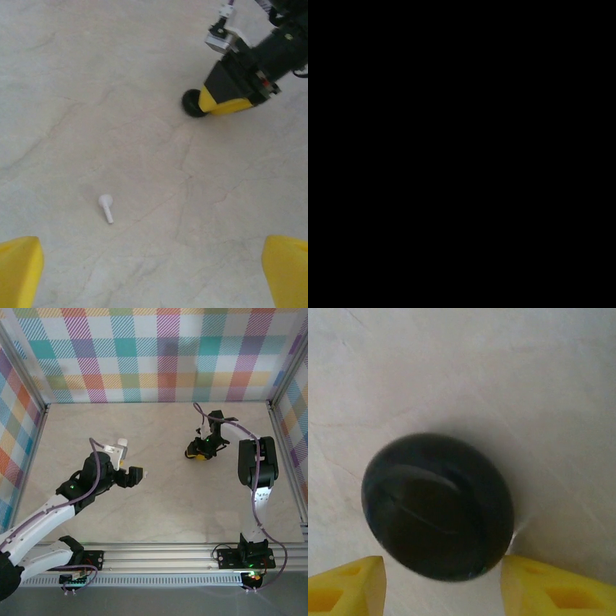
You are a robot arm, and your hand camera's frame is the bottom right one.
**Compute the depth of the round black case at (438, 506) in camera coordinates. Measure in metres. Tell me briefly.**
The round black case at (438, 506) appears at a camera distance of 0.076 m.

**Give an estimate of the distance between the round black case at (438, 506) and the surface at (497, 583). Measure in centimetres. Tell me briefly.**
The distance from the round black case at (438, 506) to the surface at (497, 583) is 4.7 cm.

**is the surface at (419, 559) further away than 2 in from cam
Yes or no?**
Yes.

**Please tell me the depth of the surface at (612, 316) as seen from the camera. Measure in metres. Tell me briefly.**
Relative to the camera, the surface at (612, 316) sits at a depth of 0.063 m.

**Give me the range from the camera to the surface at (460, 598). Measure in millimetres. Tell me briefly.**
The z-distance from the camera to the surface at (460, 598) is 117 mm.

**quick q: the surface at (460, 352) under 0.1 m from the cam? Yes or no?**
Yes.

